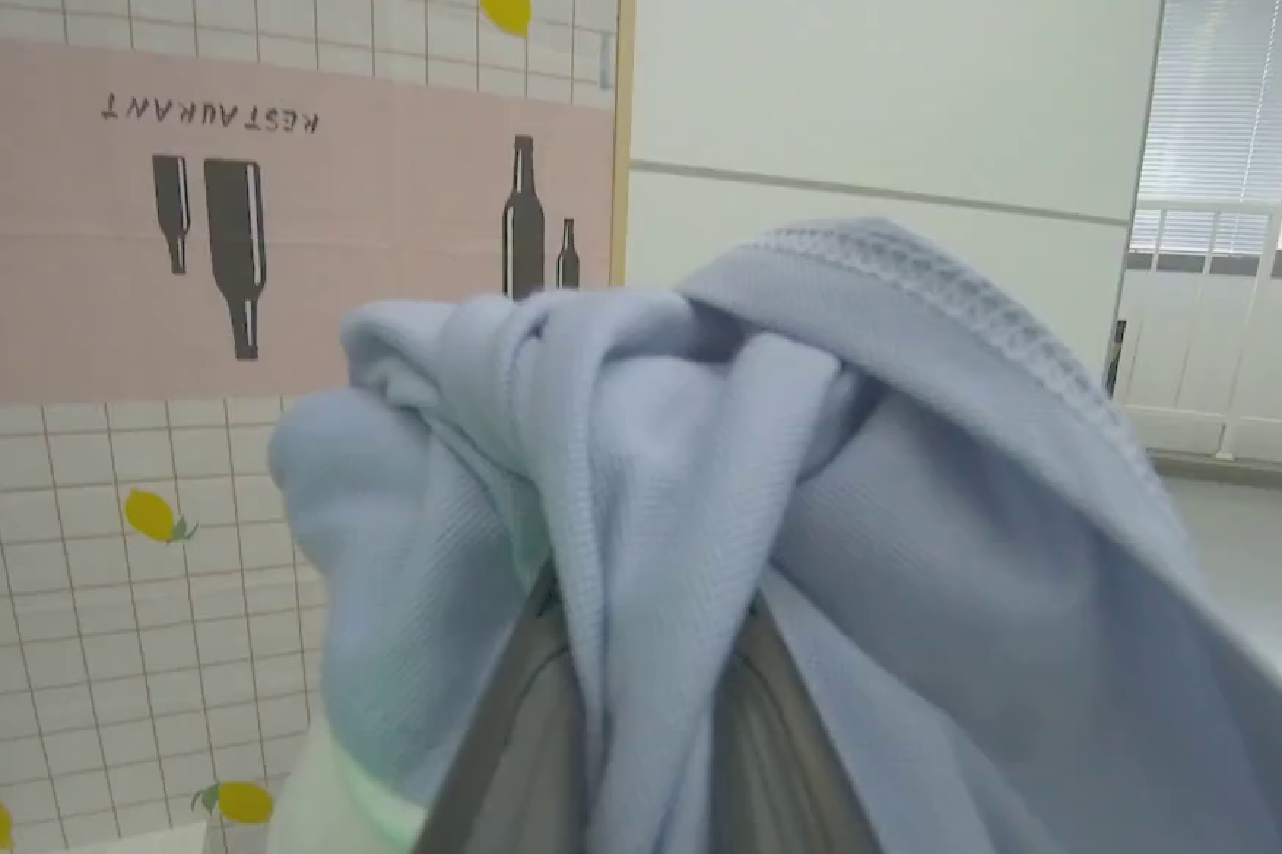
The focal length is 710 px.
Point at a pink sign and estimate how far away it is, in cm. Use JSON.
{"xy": [32, 224], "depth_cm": 60.5}
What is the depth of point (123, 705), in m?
0.732
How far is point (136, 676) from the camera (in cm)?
73.0
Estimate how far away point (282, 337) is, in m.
0.703
